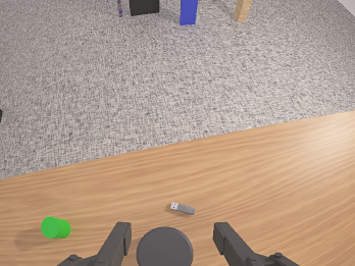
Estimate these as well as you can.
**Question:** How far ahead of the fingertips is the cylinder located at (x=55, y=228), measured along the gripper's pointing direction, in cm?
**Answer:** ~15.8cm.

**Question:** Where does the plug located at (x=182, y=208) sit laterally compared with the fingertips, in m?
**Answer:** Right 0.031m.

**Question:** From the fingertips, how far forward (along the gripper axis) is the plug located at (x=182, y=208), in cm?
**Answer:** ~21.3cm.

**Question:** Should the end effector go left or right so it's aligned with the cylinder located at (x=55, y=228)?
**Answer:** Left.

